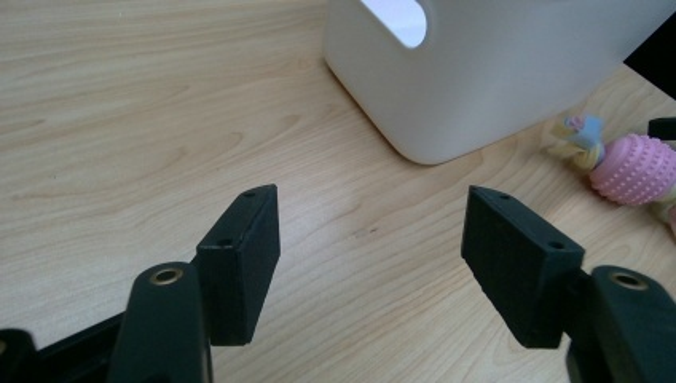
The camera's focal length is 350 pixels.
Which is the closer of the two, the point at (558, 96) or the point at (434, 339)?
The point at (434, 339) is the nearer one.
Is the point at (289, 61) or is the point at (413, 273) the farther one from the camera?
Farther: the point at (289, 61)
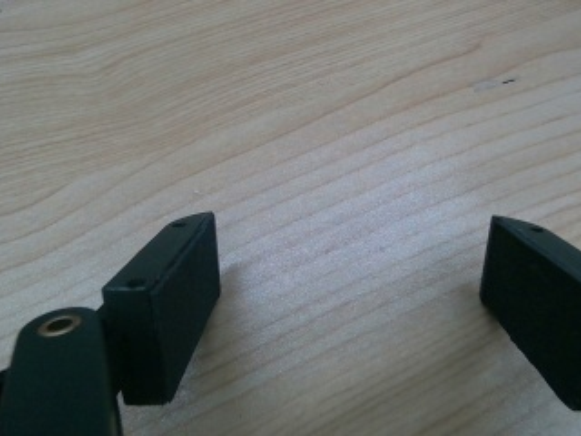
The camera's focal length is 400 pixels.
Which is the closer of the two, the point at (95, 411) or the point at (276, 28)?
The point at (95, 411) is the nearer one.
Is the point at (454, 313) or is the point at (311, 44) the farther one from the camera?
Farther: the point at (311, 44)
